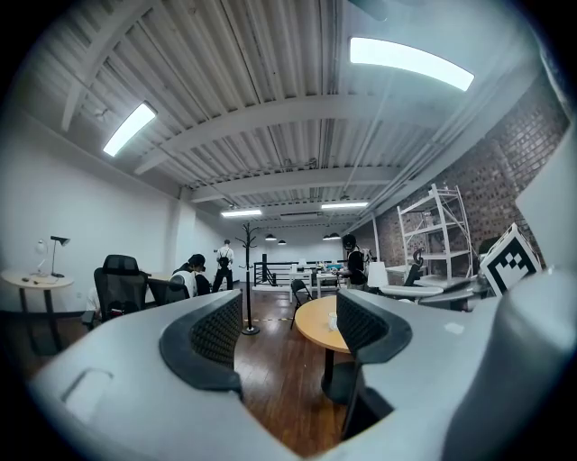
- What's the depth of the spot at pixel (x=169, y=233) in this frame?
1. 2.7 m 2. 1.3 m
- 1
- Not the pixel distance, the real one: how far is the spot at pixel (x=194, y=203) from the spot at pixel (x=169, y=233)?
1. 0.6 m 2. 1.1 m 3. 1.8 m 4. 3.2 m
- 2
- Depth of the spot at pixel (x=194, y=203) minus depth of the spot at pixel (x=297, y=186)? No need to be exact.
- 0.6 m.
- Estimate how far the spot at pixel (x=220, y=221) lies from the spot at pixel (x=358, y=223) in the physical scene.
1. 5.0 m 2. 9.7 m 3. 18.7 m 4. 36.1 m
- 1
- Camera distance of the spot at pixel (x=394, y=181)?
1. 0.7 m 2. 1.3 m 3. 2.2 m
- 3
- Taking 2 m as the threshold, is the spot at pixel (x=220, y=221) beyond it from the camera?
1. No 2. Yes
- 2
